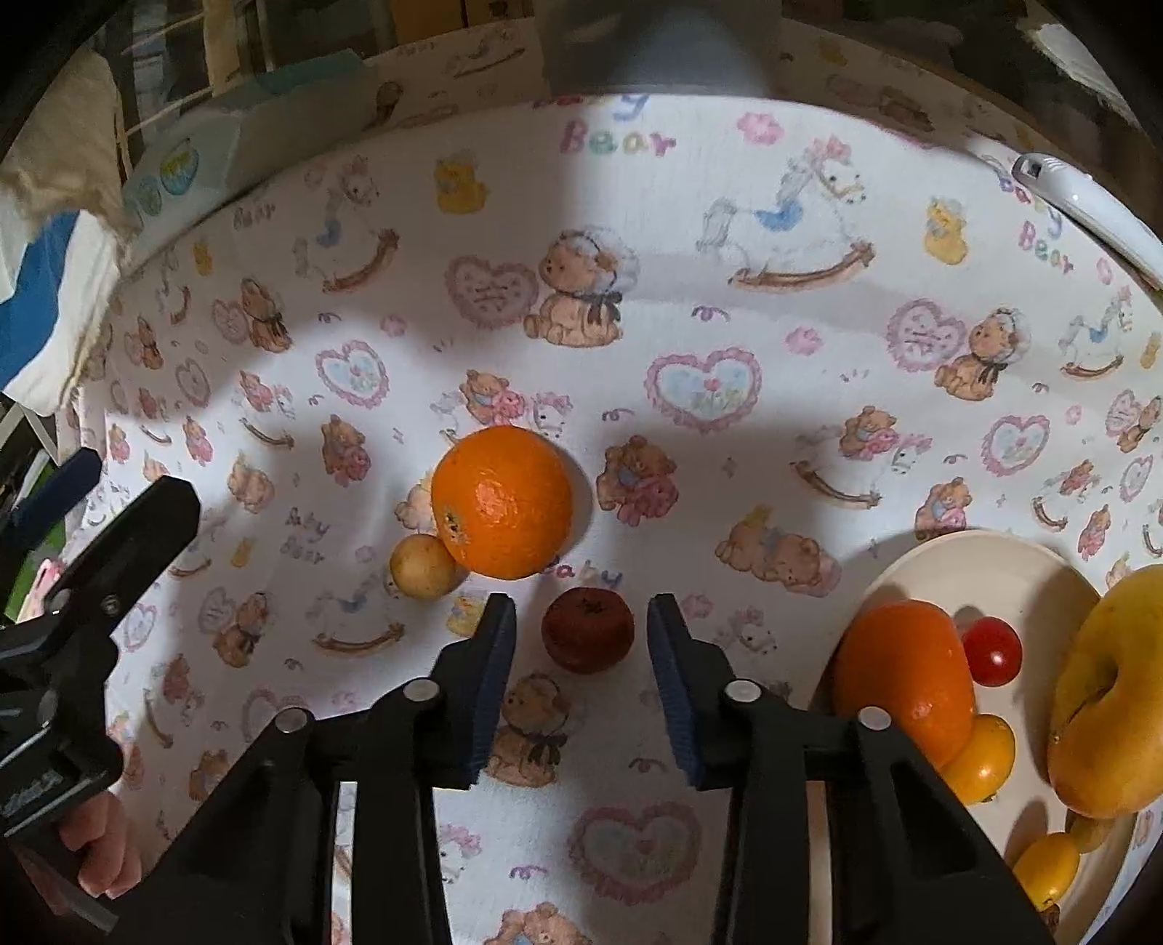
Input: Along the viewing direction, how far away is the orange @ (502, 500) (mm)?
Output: About 132 mm.
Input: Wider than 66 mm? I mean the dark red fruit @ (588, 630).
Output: No.
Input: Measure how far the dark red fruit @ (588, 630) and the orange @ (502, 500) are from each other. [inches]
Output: About 1.8 in.
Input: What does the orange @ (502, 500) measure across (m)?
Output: About 0.047 m.
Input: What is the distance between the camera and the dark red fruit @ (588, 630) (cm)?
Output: About 12.3 cm.
